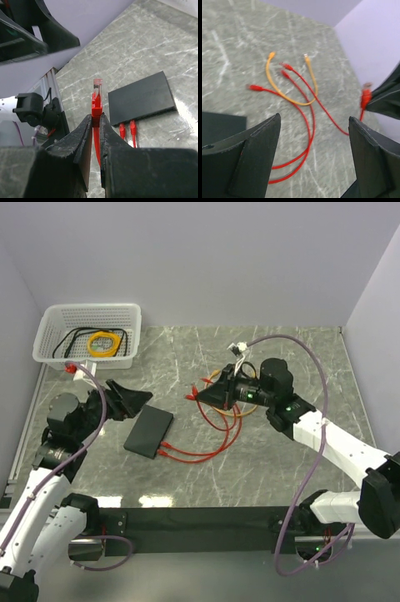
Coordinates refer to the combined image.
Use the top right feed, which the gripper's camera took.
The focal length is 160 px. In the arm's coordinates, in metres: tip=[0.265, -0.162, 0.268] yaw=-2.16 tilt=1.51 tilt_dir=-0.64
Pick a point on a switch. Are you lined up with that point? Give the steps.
Switch: pixel (214, 125)
Where the gripper would land, going straight down: (228, 165)
Error right in the image ≈ -0.051 m
Error up in the image ≈ 0.057 m
Image right, in the arm's axes = (cos(yaw), sin(yaw)) = (cos(-2.16), sin(-2.16)) = (-0.556, -0.831)
Image up, in the arm's axes = (-sin(yaw), cos(yaw)) = (0.831, -0.556)
Move = error right × image right + error up × image up = -0.051 × (-0.556, -0.831) + 0.057 × (0.831, -0.556) = (0.076, 0.011) m
Target = tip + move = (0.265, -0.162) + (0.076, 0.011) = (0.341, -0.151) m
Length of the move = √(0.076² + 0.011²) = 0.077 m
Lined up (within 0.02 m)? 0.077 ≥ 0.02, so no
